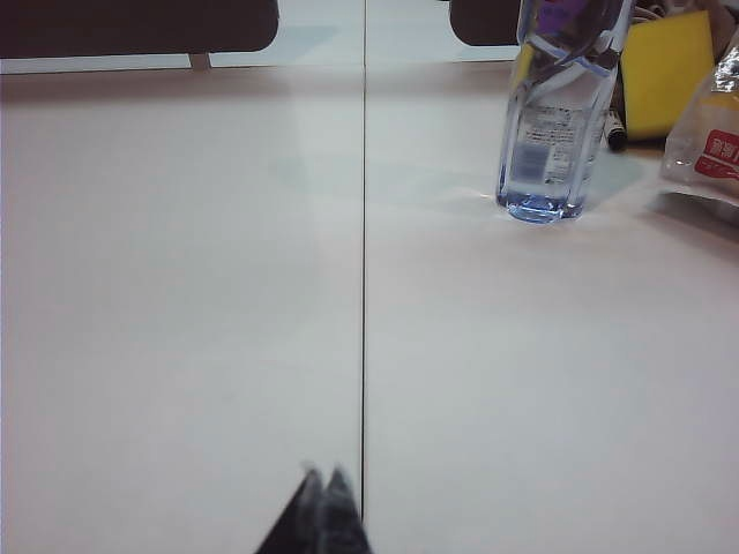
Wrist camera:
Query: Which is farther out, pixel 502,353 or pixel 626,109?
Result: Pixel 626,109.
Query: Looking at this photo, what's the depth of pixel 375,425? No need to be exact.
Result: 24 cm.
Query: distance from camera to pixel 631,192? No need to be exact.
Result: 41 cm.
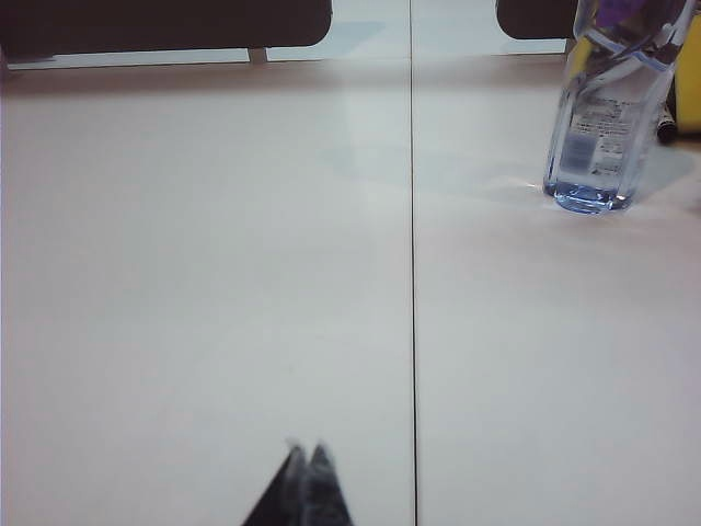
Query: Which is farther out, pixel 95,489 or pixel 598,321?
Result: Pixel 598,321.
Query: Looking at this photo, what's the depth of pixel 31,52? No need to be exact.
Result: 66 cm.
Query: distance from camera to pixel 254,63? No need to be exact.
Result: 67 cm.
